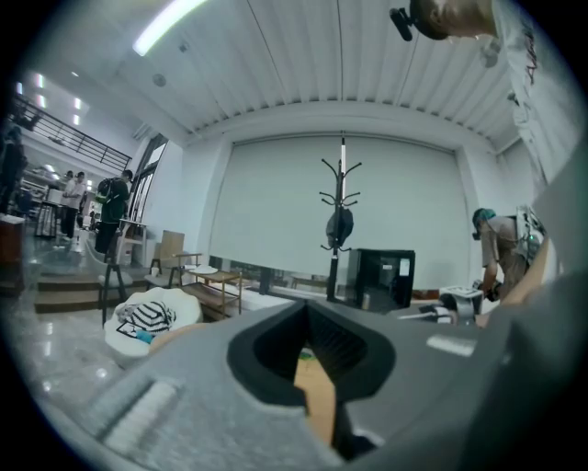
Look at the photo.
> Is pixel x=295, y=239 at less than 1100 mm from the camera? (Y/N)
N.
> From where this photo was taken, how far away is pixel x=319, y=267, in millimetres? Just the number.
1449
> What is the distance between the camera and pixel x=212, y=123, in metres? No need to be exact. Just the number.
1.83
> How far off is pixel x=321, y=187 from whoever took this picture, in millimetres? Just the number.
1570
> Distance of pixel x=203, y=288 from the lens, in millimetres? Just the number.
1279
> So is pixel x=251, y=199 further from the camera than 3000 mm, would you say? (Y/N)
N.
